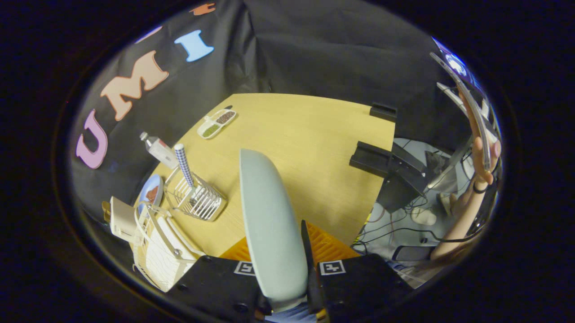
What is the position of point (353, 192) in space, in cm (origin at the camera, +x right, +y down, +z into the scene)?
(11.2, 5.0, 24.1)

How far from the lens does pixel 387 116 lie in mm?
299

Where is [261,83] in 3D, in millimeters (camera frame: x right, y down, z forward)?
(-213, -702, 882)

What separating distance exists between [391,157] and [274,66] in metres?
1.05

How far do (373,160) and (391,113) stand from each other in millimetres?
191

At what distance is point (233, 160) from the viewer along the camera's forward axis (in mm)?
366

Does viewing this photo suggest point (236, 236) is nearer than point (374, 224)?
Yes

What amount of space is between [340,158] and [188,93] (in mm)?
853

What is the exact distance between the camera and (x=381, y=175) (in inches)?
9.30

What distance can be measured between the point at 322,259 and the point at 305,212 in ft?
0.56

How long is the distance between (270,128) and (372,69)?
28.26 inches

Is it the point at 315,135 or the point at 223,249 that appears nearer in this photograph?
the point at 223,249

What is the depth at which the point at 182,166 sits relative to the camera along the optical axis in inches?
6.73

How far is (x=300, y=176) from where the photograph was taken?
0.29 m

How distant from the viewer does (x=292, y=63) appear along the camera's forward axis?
73.5 centimetres

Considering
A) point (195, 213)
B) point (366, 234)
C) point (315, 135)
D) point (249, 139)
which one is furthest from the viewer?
point (366, 234)

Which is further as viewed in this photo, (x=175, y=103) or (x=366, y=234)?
(x=366, y=234)

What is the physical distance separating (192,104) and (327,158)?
0.81 metres

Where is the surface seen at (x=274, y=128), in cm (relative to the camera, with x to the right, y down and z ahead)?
(-4.6, -12.9, 40.0)

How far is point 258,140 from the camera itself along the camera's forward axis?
1.263ft

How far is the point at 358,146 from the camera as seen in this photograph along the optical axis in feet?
0.86

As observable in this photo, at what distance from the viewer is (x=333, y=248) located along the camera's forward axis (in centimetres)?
8.5

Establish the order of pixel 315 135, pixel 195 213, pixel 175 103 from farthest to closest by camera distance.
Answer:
1. pixel 175 103
2. pixel 315 135
3. pixel 195 213
